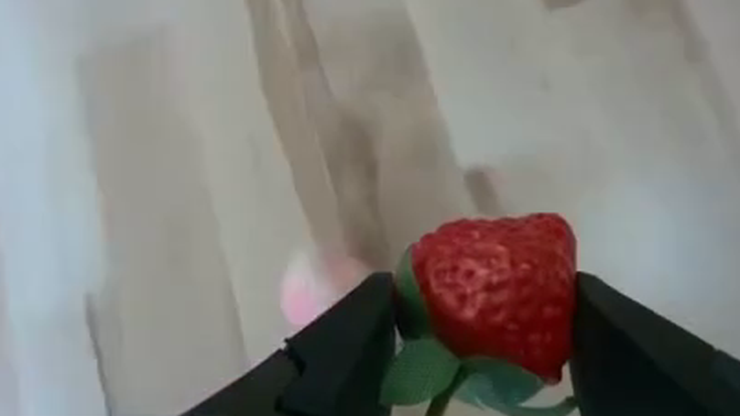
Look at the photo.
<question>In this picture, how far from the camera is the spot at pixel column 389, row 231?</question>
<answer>19.9 cm</answer>
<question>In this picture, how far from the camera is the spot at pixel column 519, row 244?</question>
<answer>9.7 cm</answer>
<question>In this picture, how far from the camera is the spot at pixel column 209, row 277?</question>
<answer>21.4 cm</answer>
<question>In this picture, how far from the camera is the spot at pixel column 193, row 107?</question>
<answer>22.6 cm</answer>
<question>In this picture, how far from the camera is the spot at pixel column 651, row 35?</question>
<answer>18.7 cm</answer>
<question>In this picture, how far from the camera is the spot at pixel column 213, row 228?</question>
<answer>21.6 cm</answer>
